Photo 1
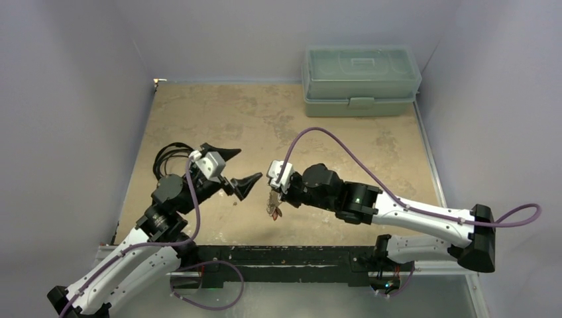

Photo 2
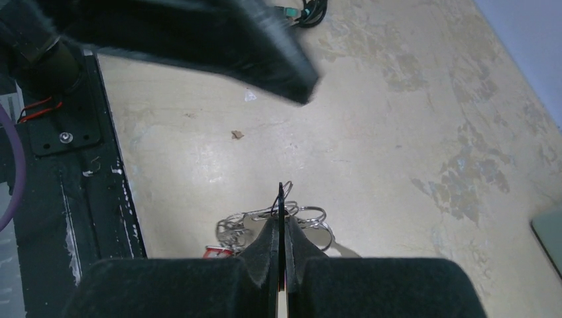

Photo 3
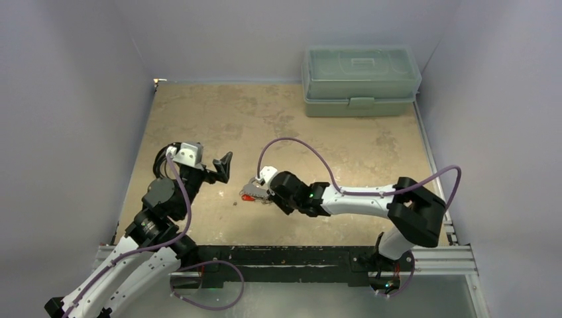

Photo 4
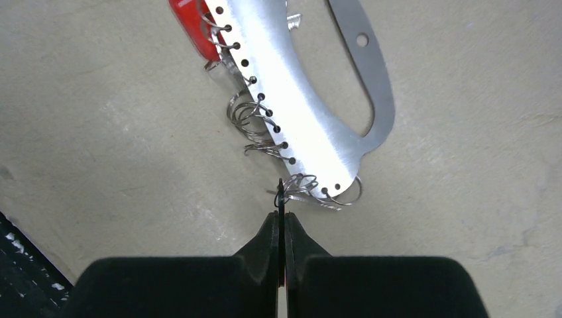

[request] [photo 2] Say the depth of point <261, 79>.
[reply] 8.1 cm
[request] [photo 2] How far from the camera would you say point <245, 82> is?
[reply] 8.6 cm
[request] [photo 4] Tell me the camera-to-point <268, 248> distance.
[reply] 9.3 cm
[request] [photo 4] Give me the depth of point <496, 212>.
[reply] 19.3 cm
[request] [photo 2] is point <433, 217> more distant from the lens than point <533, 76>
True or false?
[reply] false
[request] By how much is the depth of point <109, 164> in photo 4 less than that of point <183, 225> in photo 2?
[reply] 16.7 cm
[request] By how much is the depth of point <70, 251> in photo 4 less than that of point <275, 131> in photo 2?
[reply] 22.6 cm
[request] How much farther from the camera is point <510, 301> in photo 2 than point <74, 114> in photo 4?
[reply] 22.4 cm
